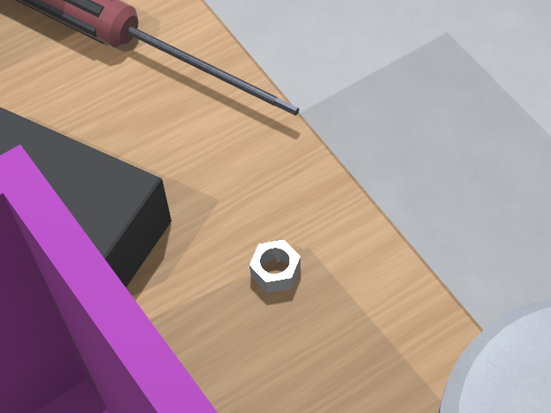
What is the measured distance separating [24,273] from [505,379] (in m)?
0.138

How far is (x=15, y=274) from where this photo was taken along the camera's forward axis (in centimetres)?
31.3

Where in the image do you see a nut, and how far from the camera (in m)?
(269, 255), 0.405 m

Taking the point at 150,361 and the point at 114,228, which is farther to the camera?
the point at 114,228

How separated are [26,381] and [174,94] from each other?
0.144 m

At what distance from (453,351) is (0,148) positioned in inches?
6.98

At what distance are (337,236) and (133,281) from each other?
77mm

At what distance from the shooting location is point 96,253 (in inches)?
10.76

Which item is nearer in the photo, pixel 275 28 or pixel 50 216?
pixel 50 216

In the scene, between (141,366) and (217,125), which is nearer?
(141,366)

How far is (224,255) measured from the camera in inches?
16.15

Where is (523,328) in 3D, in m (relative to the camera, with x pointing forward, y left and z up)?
(0.269, -0.060, -0.029)

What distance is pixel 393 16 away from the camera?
150.7 centimetres

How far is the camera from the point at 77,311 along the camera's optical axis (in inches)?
11.21

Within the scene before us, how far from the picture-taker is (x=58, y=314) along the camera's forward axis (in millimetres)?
340

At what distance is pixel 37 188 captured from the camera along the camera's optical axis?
0.284 m

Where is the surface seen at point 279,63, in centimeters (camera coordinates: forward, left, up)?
(147.1, -0.5, 19.0)

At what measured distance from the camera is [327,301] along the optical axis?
0.398 metres
